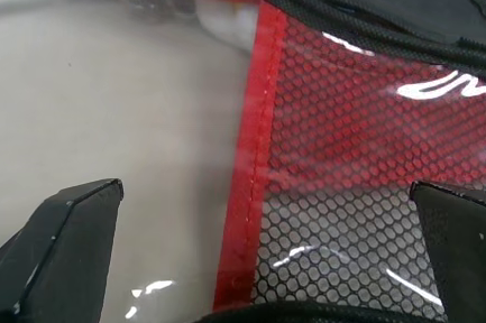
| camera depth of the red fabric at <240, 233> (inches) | 5.6 |
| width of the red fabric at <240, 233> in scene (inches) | 0.4 |
